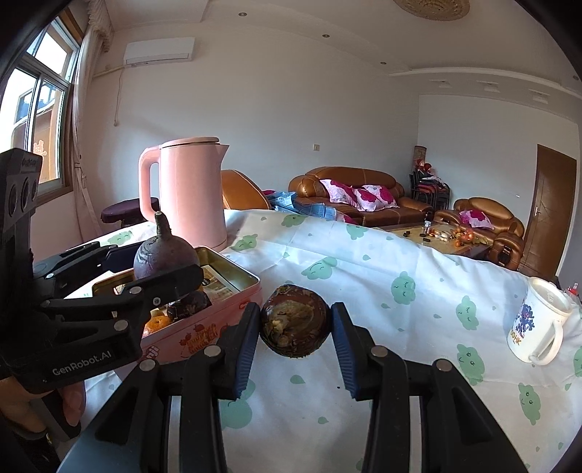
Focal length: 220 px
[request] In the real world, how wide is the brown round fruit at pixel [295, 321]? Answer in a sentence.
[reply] The width of the brown round fruit at pixel [295, 321] is 3.6 cm.
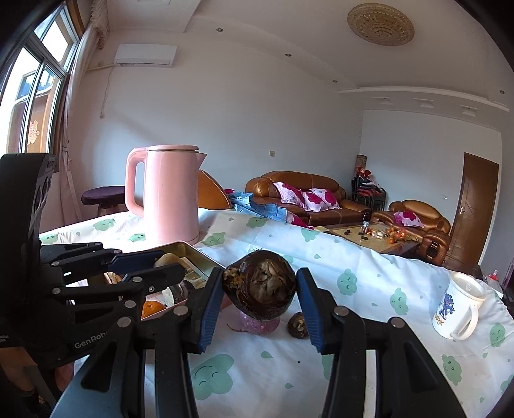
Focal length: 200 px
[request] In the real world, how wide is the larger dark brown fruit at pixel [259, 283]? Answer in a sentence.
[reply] The width of the larger dark brown fruit at pixel [259, 283] is 4.0 cm.
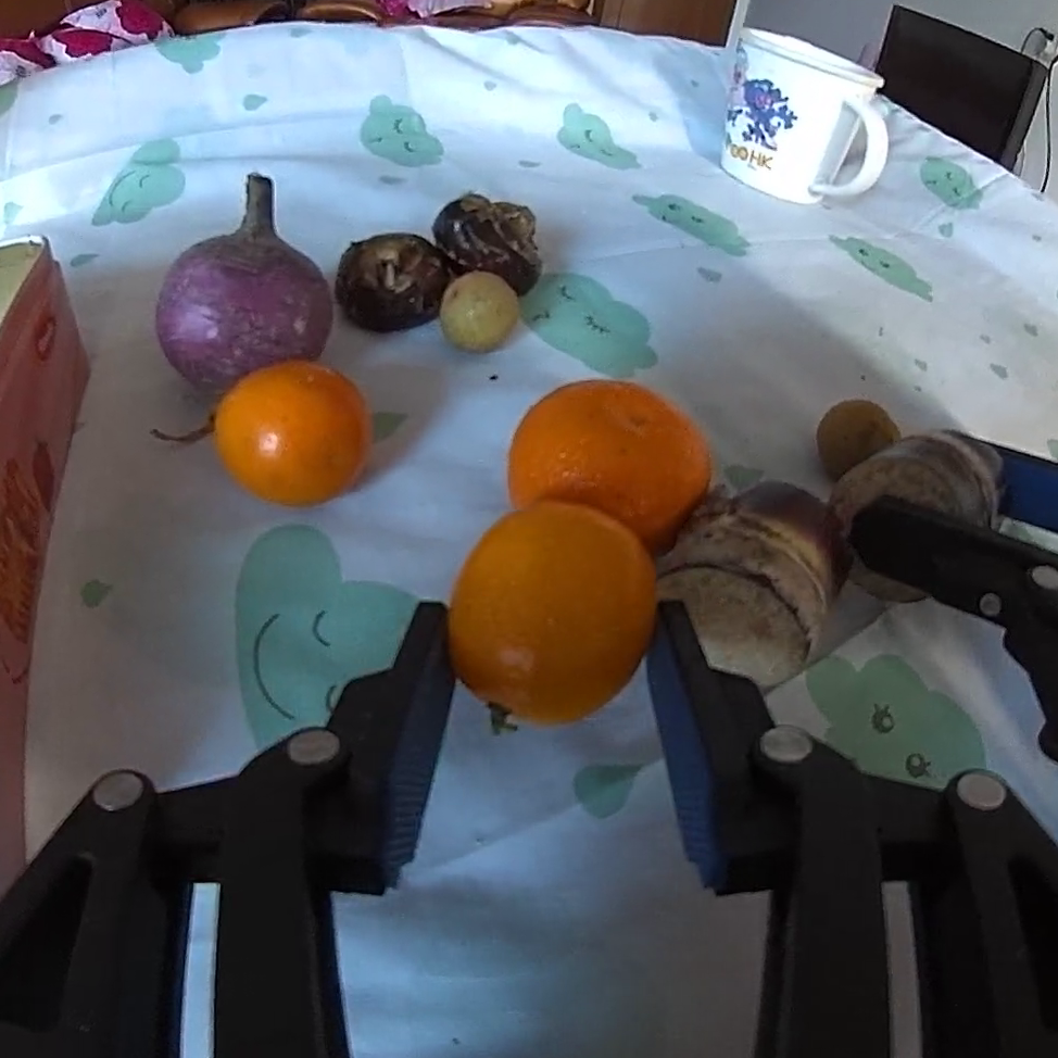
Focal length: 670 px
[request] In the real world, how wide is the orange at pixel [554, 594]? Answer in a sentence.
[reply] The width of the orange at pixel [554, 594] is 3.3 cm.
